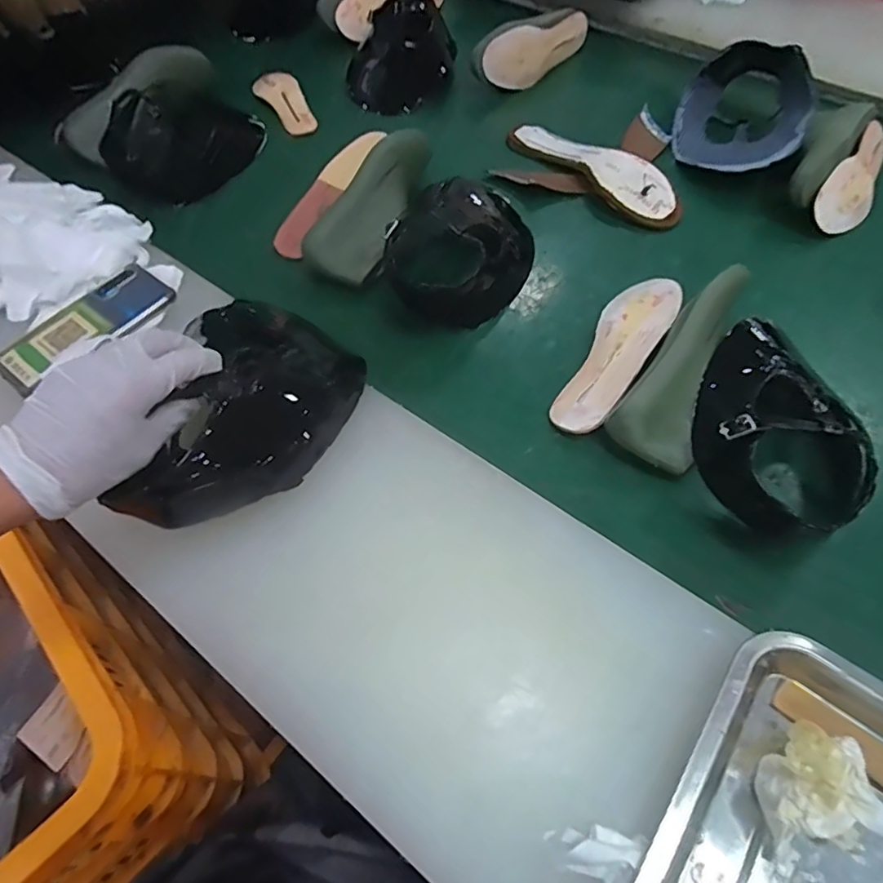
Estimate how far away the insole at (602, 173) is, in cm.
72.4
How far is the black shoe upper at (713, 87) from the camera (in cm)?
74.6
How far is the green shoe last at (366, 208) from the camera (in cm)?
65.5
